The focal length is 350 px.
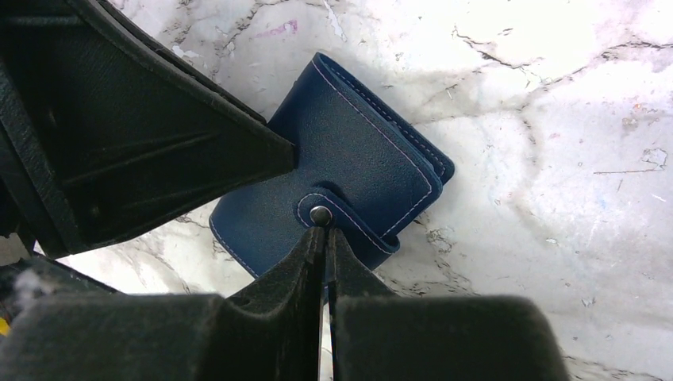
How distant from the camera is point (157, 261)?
9.15 inches

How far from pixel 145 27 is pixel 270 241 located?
136mm

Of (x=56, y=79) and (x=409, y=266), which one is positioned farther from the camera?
(x=409, y=266)

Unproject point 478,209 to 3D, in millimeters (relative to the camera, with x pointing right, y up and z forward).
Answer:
(58, -7, 143)

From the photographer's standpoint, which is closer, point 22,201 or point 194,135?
point 22,201

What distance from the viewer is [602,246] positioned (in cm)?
12.9

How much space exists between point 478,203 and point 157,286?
21.8cm

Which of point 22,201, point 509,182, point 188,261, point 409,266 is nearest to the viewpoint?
point 22,201

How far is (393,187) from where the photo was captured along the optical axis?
13.5 cm

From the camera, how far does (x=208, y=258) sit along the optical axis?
8.36 inches

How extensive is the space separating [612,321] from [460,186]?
7.9 cm

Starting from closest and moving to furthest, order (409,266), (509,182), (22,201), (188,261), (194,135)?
(22,201) → (194,135) → (509,182) → (409,266) → (188,261)

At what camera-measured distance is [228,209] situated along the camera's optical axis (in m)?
0.17

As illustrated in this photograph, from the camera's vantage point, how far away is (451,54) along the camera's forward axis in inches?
5.21

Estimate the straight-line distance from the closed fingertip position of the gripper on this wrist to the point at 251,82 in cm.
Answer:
8.4

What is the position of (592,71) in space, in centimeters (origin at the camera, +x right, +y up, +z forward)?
(8.7, 4.2, 11.7)

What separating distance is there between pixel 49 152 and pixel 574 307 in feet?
0.61

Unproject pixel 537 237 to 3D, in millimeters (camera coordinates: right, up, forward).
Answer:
(80, -18, 137)

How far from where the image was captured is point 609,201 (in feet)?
0.41

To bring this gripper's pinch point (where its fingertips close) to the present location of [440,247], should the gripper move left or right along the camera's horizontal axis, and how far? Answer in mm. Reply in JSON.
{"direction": "right", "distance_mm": 50}

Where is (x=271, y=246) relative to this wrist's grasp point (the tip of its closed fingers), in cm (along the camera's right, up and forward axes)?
(-2.7, -0.7, 1.7)

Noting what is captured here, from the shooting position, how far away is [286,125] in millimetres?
148

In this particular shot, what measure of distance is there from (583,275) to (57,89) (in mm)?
185

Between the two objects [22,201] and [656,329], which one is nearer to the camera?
[22,201]

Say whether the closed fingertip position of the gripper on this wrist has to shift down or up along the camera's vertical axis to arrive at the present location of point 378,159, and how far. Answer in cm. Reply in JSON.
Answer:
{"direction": "up", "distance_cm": 3.1}

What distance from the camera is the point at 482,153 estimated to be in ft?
0.45
